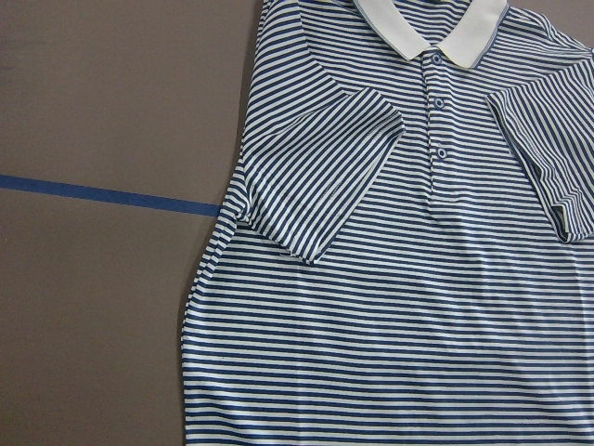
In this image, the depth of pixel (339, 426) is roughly 33 cm.
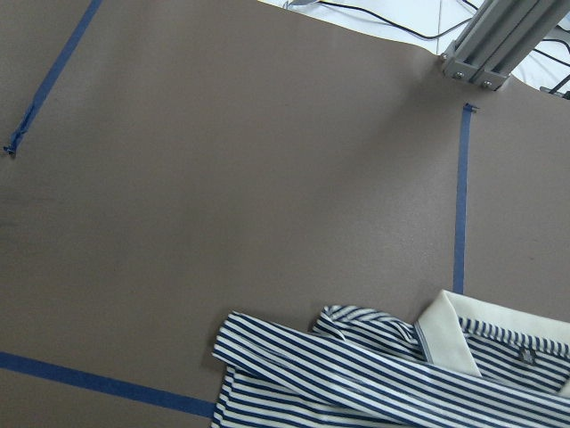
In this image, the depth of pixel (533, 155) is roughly 44 cm.
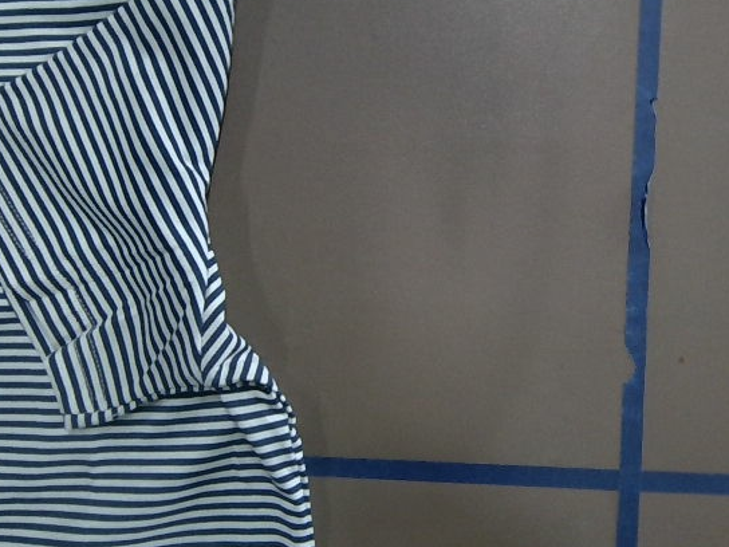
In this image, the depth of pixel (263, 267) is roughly 30 cm.
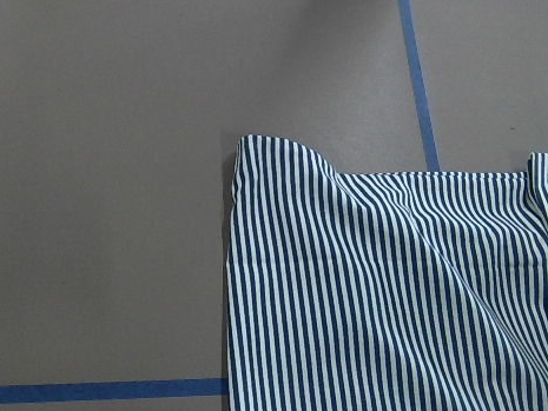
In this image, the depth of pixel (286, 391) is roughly 34 cm.
